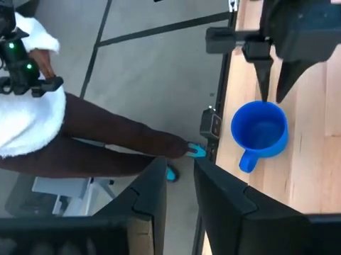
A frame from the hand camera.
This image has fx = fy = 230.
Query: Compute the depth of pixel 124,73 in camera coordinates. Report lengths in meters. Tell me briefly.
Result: Estimated at 2.02 m.
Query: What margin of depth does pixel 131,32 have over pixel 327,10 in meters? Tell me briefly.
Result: By about 1.93 m.
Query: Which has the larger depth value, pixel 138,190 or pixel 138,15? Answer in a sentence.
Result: Pixel 138,15 is more distant.
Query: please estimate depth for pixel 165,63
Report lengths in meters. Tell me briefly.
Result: Roughly 1.81 m.
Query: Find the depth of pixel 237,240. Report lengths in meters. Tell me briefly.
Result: Approximately 0.07 m.
